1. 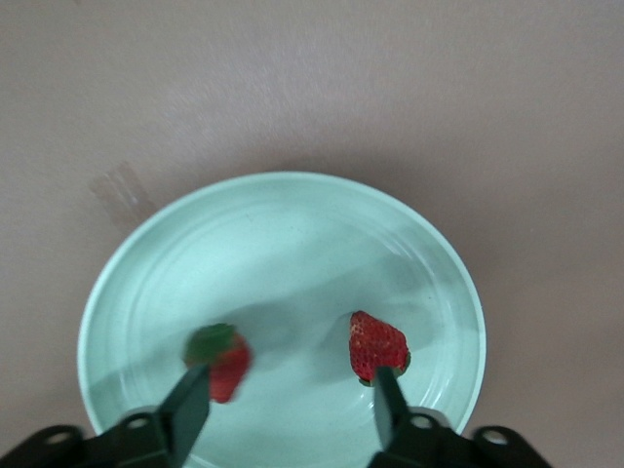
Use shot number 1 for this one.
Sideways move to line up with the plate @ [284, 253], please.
left by 5mm
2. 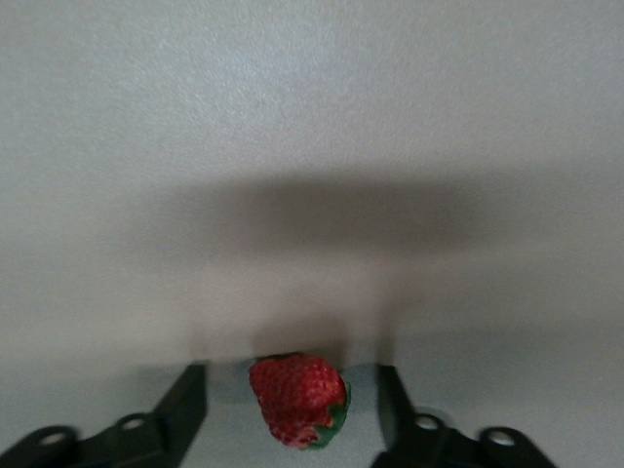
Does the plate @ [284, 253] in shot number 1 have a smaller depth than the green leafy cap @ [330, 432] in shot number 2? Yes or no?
no
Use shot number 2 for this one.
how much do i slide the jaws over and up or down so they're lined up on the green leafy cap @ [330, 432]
right by 15mm, down by 1mm
